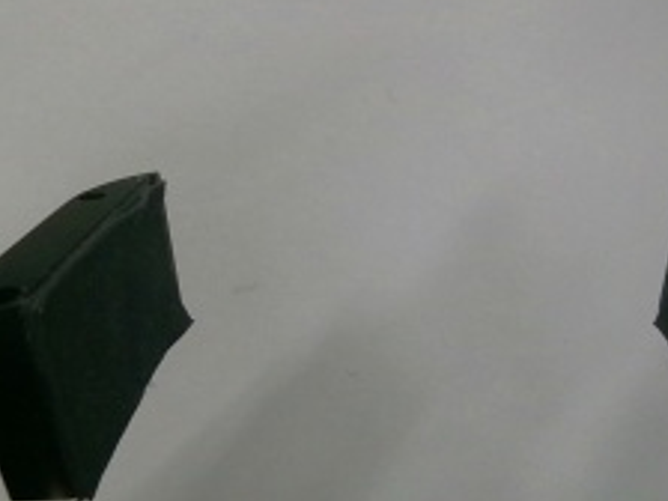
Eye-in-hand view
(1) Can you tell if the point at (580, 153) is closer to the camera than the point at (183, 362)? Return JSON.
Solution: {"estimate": false}
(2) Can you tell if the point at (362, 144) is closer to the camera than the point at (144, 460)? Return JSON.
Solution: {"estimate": false}
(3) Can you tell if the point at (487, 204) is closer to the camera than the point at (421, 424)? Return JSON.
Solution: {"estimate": false}
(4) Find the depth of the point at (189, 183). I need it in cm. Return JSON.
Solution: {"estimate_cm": 16.1}
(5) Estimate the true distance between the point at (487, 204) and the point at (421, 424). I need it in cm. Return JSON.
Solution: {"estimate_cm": 5.9}
